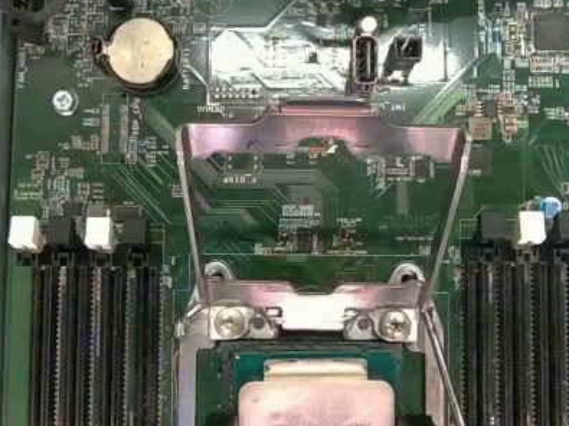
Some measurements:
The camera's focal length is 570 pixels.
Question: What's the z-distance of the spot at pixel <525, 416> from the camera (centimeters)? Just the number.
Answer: 16.0

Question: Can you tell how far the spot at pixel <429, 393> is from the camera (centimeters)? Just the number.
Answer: 16.2

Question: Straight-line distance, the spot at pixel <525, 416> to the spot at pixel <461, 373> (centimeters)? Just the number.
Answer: 2.1

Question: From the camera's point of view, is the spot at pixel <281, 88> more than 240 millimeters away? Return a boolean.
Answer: False

